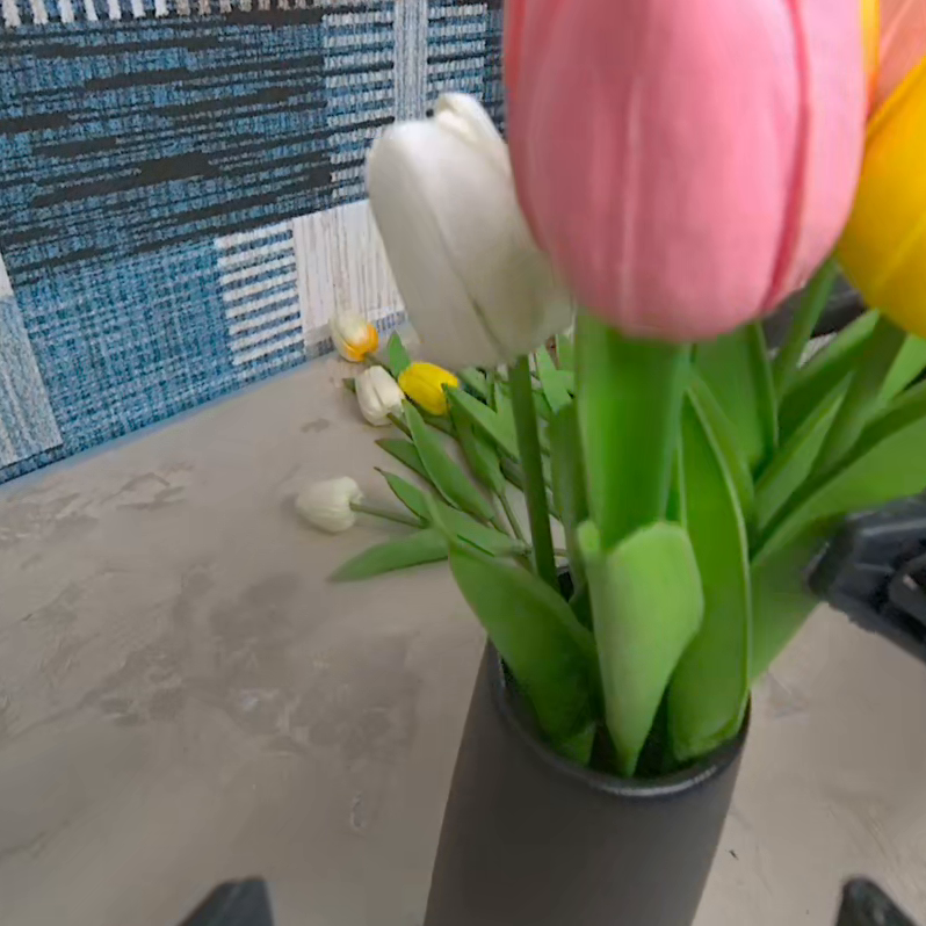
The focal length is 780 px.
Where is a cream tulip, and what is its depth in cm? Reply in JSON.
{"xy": [483, 295], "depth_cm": 12.0}
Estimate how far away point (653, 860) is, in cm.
18.9
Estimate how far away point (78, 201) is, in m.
0.519
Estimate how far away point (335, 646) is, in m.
0.460
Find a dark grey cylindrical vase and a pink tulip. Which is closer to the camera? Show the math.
Dark grey cylindrical vase: at (576, 856), depth ~ 18.7 cm
Pink tulip: at (684, 34), depth ~ 7.5 cm
Comparison: 7.5 < 18.7
Answer: pink tulip
